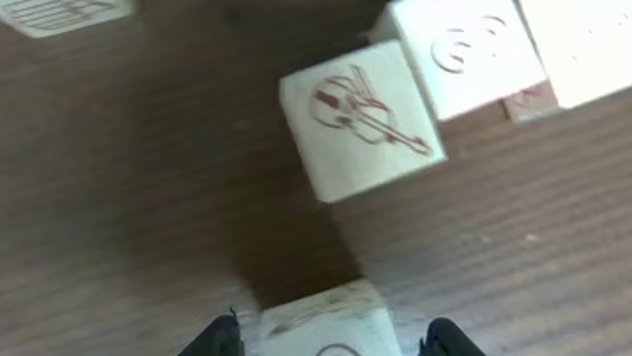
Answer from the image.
Input: The spot at pixel [397, 192] is how far from the camera (cm)? Use a full sentence.
Output: The camera is separated from the spot at pixel [397, 192] by 15.4 cm.
Input: The spot at pixel [501, 293] is how far from the camera (cm)? Use a full sentence.
Output: The camera is separated from the spot at pixel [501, 293] by 15.6 cm.
Input: The spot at pixel [56, 207] is how far from the camera (cm)? Use a full sentence.
Output: The camera is separated from the spot at pixel [56, 207] by 14.8 cm.
Input: The spot at pixel [241, 118] is how far from the camera (cm)? Use a full sentence.
Output: The camera is separated from the spot at pixel [241, 118] by 15.2 cm.
